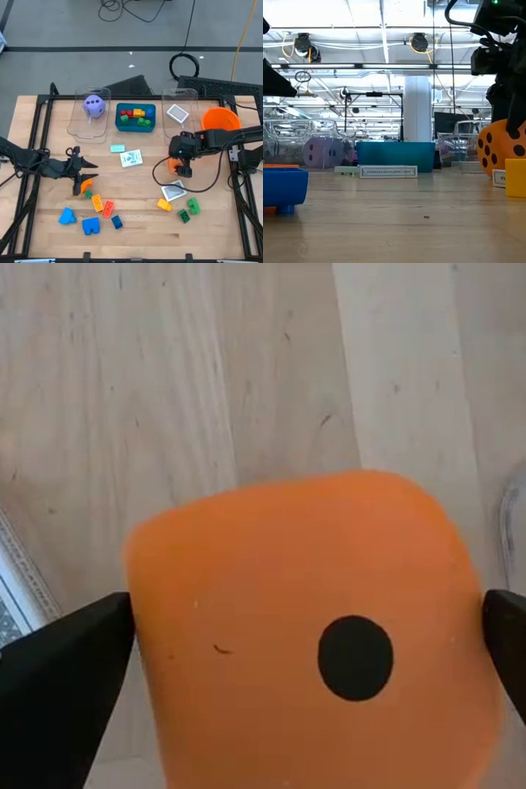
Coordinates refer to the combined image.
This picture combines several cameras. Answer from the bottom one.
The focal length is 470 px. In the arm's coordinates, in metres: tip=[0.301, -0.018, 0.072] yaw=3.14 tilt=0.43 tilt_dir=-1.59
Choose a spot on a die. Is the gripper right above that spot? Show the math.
Die: pixel (301, 650)
Where the gripper would land: (306, 608)
Error right in the picture ≈ -0.002 m
Error up in the picture ≈ -0.008 m
Picture right, in the arm's axes = (cos(yaw), sin(yaw)) = (cos(3.14), sin(3.14)) = (-1.000, 0.002)
Picture up, in the arm's axes = (-sin(yaw), cos(yaw)) = (-0.002, -1.000)
Move = error right × picture right + error up × picture up = -0.002 × (-1.000, 0.002) + (-0.008) × (-0.002, -1.000) = (0.002, 0.008) m
Goal = tip + move = (0.301, -0.018) + (0.002, 0.008) = (0.303, -0.010) m
Length of the move = √(0.002² + 0.008²) = 0.008 m
Lined up (within 0.02 m)? 0.008 < 0.02, so yes
